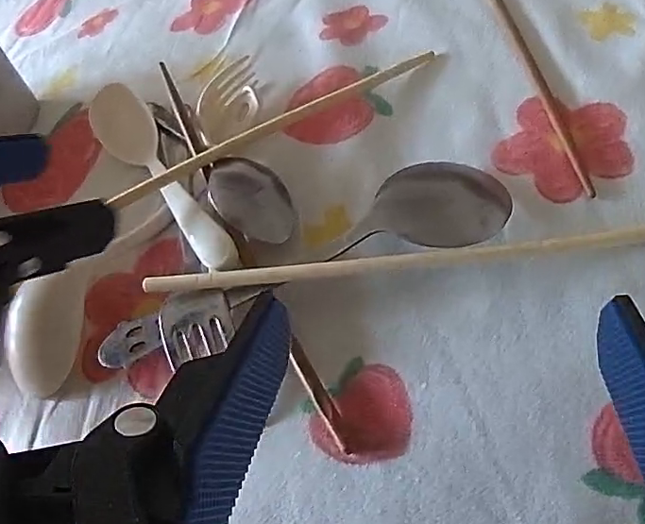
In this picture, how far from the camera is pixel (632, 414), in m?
0.098

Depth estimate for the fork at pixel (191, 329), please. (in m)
0.202

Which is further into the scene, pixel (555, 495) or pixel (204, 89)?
pixel (204, 89)

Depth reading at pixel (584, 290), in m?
0.179

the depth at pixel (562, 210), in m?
0.197

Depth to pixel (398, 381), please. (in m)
0.185

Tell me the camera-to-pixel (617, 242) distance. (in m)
0.183

